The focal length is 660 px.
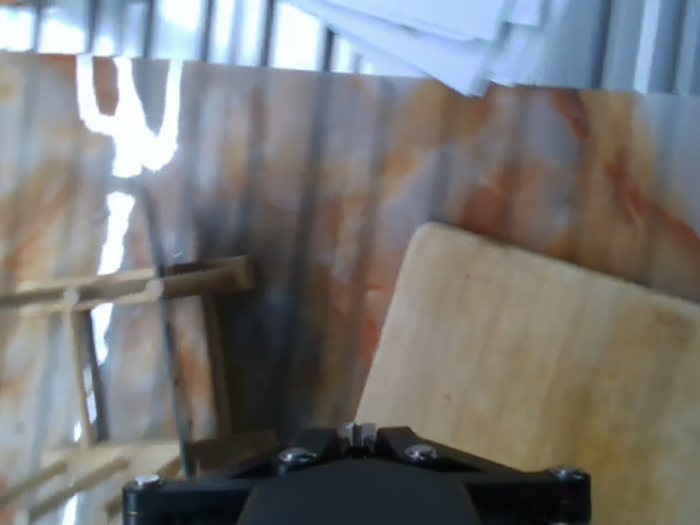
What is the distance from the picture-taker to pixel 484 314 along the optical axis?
0.370 m

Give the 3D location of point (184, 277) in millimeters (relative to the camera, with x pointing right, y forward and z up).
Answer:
(-86, 346, -8)

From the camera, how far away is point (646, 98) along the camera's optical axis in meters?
0.365

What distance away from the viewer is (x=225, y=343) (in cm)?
42.3

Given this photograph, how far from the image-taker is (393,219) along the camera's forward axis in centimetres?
39.7

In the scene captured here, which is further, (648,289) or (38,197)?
(38,197)

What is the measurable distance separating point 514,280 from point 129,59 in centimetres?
28.1

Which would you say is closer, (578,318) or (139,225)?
(578,318)

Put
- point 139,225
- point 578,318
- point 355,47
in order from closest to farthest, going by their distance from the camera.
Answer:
point 578,318
point 355,47
point 139,225

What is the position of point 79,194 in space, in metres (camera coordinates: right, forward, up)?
(-0.178, 0.441, 0.045)

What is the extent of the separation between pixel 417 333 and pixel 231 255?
130 millimetres

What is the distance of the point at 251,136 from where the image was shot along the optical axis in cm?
41.4

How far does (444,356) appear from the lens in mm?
375

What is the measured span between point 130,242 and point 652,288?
0.321 m

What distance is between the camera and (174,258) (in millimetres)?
429

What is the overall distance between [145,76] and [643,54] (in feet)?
0.994

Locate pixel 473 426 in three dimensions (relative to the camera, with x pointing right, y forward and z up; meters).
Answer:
(0.070, 0.373, -0.093)

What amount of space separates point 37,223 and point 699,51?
422 mm

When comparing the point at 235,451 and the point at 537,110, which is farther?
the point at 235,451

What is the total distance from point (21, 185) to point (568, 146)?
0.354m

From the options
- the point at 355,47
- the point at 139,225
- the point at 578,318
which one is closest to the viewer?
the point at 578,318

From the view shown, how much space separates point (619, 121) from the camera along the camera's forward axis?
36.9 centimetres

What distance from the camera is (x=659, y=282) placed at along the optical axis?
1.200 feet
